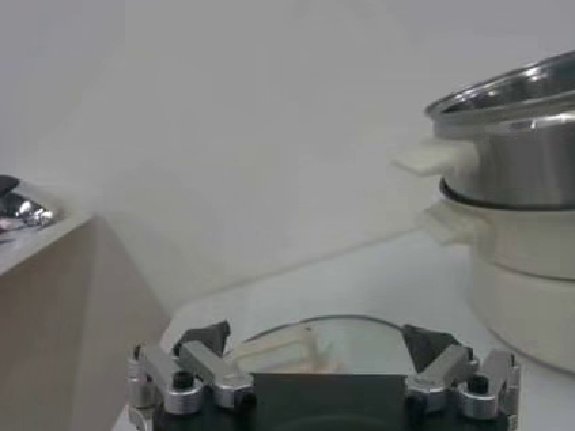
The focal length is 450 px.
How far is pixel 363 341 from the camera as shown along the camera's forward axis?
498 millimetres

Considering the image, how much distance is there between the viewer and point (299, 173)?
2.364 ft

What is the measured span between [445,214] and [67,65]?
0.601m

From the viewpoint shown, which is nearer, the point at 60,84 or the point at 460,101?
the point at 460,101

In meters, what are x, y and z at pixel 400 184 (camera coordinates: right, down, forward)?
(0.183, -0.050, 0.720)

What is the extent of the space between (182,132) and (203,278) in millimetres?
247

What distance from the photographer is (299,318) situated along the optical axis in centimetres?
59.2

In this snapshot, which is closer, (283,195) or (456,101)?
(456,101)

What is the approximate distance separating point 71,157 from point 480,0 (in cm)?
66.8

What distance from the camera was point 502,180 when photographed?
12.00 inches

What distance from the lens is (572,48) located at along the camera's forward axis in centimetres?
65.6

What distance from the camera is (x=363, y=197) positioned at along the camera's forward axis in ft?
2.390

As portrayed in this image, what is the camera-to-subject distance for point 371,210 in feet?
2.407

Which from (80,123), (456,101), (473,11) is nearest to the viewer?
(456,101)

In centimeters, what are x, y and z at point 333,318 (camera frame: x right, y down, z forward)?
(5.8, 13.0, 56.1)

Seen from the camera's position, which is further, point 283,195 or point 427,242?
point 283,195

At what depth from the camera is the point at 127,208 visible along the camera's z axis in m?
0.744

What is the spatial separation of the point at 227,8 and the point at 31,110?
34.1 cm

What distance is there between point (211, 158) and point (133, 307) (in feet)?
1.001

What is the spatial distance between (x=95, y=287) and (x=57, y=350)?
153mm

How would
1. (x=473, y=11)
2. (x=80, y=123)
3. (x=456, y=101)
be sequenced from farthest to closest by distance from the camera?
(x=80, y=123) > (x=473, y=11) > (x=456, y=101)

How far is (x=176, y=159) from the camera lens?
2.359ft

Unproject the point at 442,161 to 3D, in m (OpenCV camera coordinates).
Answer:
(0.112, -0.039, 0.320)
